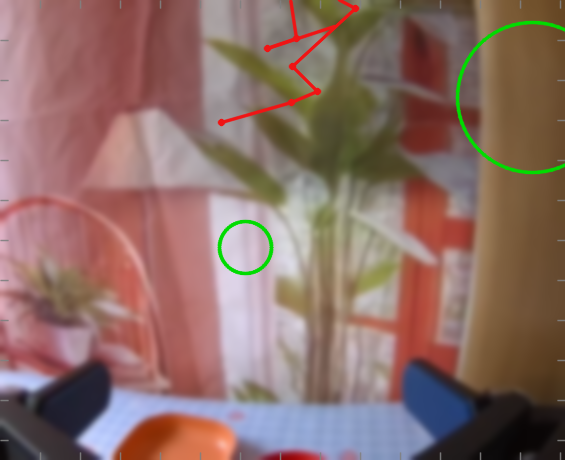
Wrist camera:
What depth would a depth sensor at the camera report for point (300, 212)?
655 mm

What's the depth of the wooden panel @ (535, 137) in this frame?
556 mm

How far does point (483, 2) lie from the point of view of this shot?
525 mm

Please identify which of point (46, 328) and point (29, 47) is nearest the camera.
Point (29, 47)

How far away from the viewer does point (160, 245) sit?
709 mm

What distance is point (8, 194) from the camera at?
743 mm

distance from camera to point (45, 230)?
745 mm

